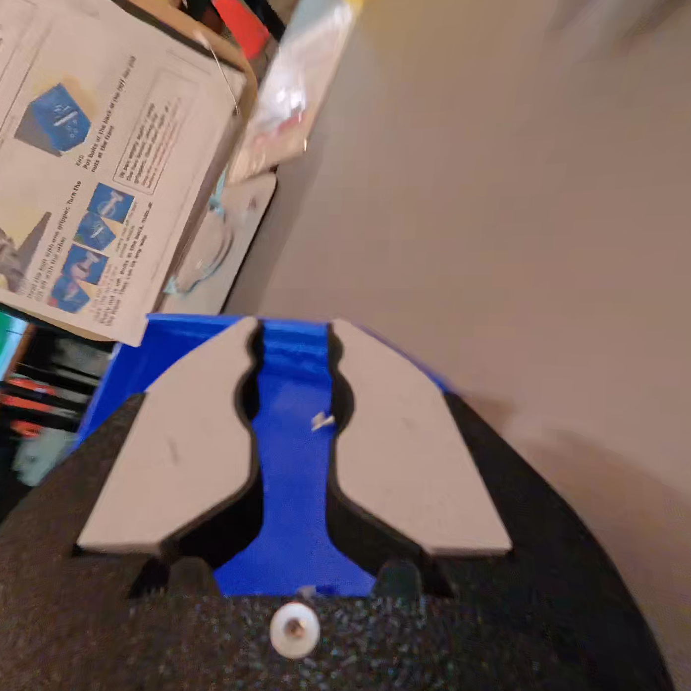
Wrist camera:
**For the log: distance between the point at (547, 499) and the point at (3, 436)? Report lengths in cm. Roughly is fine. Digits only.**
214

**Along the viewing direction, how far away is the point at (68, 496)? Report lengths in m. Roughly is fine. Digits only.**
0.06

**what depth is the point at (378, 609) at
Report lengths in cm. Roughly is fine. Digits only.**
5

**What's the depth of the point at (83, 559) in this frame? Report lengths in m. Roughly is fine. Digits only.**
0.05

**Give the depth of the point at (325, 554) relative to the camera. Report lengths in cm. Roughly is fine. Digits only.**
26

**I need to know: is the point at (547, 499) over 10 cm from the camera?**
no

